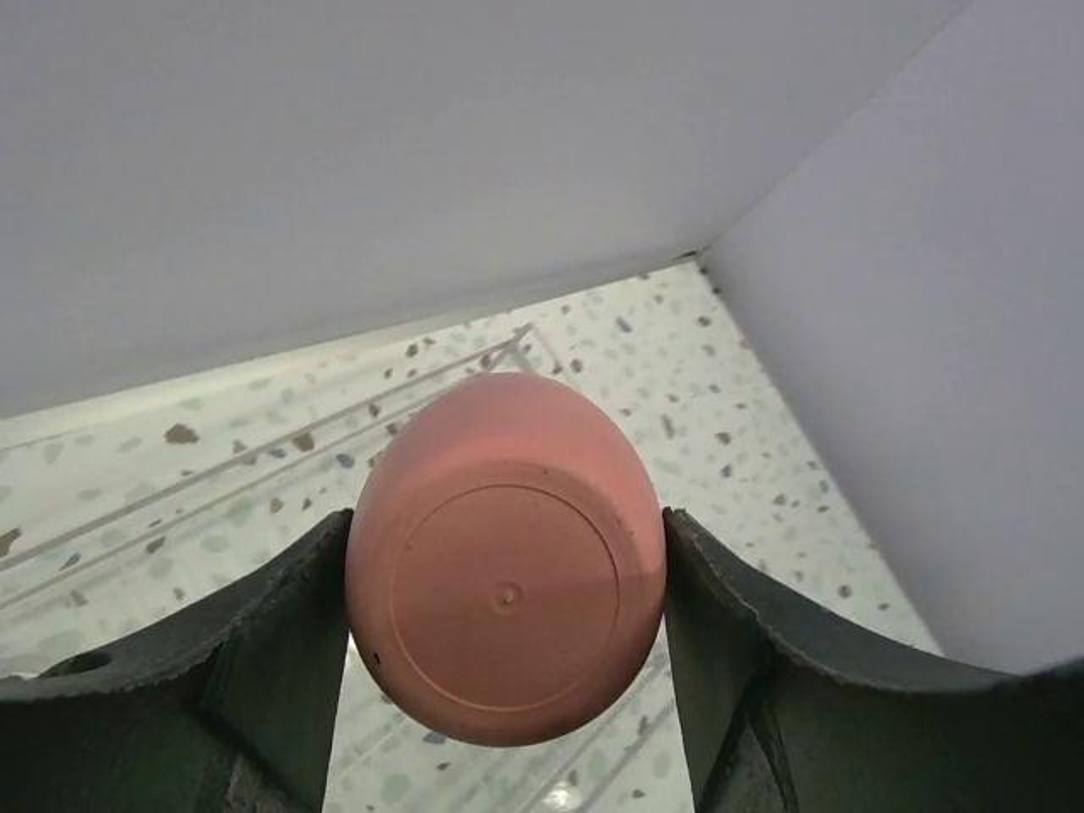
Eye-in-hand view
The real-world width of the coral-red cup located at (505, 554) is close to 5.4 centimeters.
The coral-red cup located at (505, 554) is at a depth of 10.8 centimeters.
